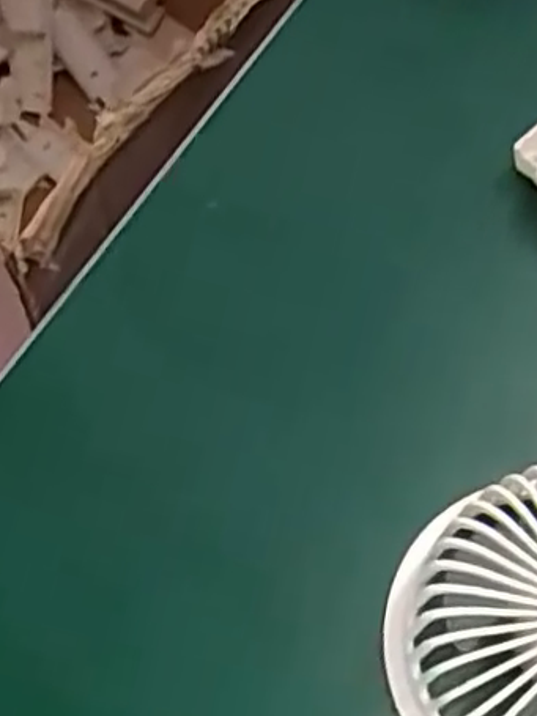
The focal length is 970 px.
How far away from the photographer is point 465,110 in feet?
1.05

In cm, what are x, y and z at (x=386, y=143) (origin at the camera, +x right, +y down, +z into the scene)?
(3.9, -7.0, 32.4)

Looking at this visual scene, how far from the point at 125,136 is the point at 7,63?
605mm

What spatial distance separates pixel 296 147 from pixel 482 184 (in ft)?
0.20

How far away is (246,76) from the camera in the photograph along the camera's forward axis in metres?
0.33

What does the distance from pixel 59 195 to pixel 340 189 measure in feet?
0.48

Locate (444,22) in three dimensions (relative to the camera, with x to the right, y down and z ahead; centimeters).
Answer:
(6.1, -11.5, 33.9)

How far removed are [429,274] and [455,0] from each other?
99 mm

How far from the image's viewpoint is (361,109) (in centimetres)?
33.2

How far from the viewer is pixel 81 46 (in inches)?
37.13

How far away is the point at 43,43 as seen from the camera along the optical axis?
945mm

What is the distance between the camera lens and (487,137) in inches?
12.43

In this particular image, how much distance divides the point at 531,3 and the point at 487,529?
0.20 m

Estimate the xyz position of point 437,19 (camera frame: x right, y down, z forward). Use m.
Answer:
(0.058, -0.116, 0.340)

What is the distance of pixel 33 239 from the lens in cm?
41.3

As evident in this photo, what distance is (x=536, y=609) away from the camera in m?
0.21

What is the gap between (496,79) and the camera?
0.32 meters

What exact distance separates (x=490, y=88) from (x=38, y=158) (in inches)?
25.87
